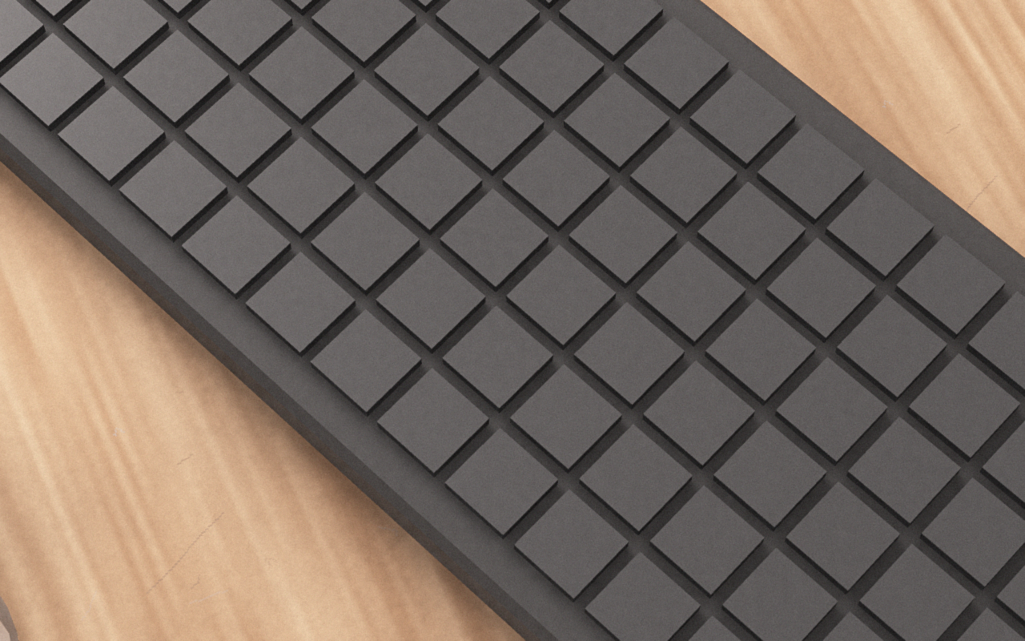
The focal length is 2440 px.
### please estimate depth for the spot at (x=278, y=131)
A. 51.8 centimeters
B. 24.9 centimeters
A.

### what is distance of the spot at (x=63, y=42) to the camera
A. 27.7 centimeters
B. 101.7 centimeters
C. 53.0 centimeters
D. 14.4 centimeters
C.

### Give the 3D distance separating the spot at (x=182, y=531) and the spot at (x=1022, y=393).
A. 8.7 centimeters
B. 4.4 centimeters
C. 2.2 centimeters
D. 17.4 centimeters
D.

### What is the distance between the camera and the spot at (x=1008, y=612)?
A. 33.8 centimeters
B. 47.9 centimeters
B.

